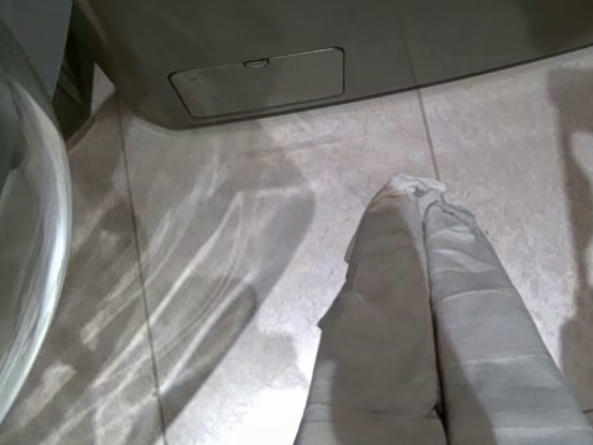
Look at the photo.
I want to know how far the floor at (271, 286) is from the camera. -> The camera is 75.2 centimetres from the floor at (271, 286).
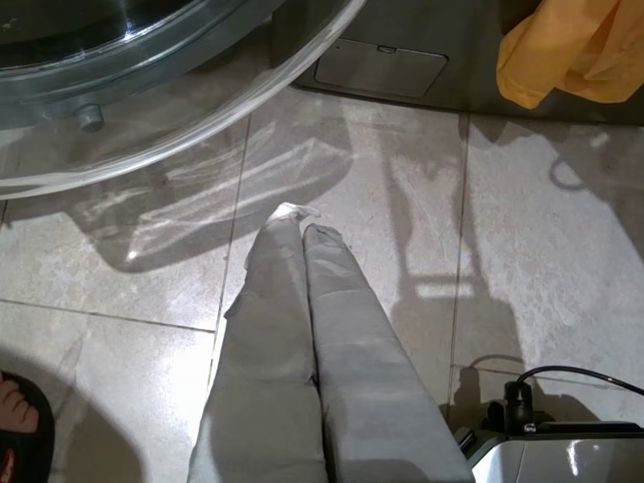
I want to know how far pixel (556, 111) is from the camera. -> The camera is 83.6 centimetres from pixel (556, 111).
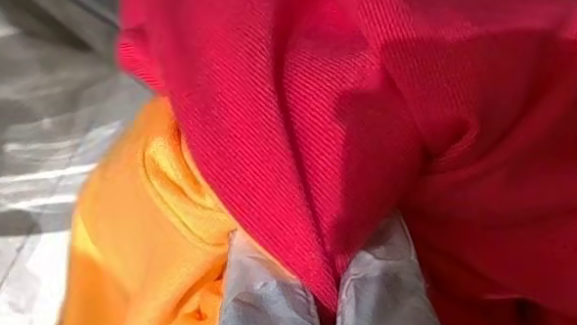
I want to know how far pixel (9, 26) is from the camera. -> The camera is 93.7 centimetres from pixel (9, 26).
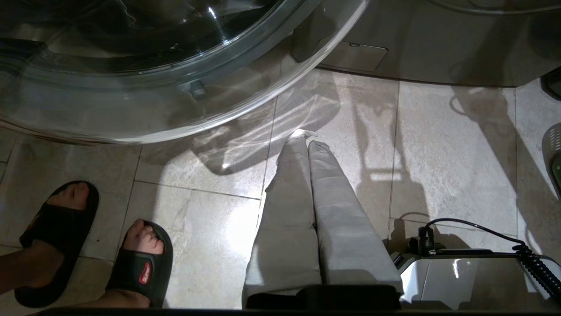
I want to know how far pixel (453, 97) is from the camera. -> The camera is 80.1 centimetres from pixel (453, 97).
